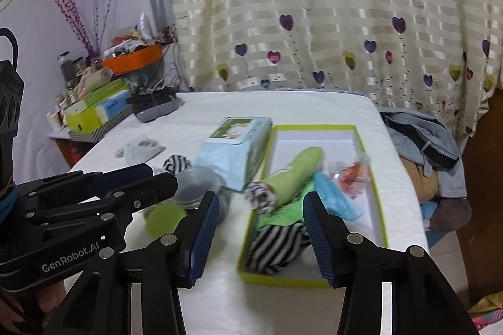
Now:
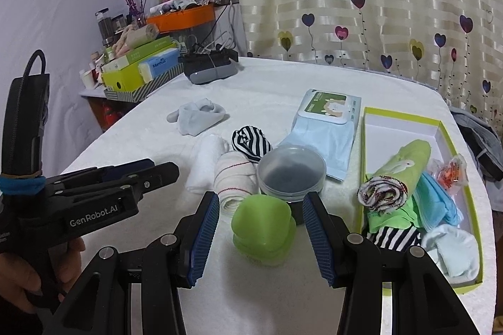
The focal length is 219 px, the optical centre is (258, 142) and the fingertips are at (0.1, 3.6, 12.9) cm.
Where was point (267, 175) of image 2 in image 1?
[180, 193]
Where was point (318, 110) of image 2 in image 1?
[220, 135]
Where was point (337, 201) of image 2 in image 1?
[242, 208]
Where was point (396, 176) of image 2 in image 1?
[267, 180]
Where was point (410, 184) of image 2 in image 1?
[281, 185]
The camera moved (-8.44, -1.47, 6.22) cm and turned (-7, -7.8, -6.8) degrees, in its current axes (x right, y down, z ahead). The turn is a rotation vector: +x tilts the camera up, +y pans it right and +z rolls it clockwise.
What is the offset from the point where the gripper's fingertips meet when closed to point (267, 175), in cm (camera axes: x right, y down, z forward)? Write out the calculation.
In image 1: (180, 193)
Lens distortion: too large to triangulate
Depth by eye ≈ 21.1 cm
Right of the camera = (x - centre x) × depth / focal length = (267 - 258) × 21.1 / 219 = 0.9 cm
Down from the camera = (y - centre y) × depth / focal length = (175 - 142) × 21.1 / 219 = 3.2 cm
From the fingertips = (right, down, depth) - fingertips = (0.9, 3.2, 21.1) - (0.1, 3.6, 12.9) = (0.8, -0.4, 8.2) cm
Between the fingers? no
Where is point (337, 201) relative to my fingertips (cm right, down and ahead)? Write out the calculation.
In image 1: (242, 208)
Lens distortion: too large to triangulate
Depth by eye ≈ 23.9 cm
Right of the camera ≈ 9.3 cm
Down from the camera ≈ 7.0 cm
From the fingertips = (right, down, depth) - fingertips = (9.3, 7.0, 23.9) - (0.1, 3.6, 12.9) = (9.2, 3.4, 11.0) cm
Between the fingers? no
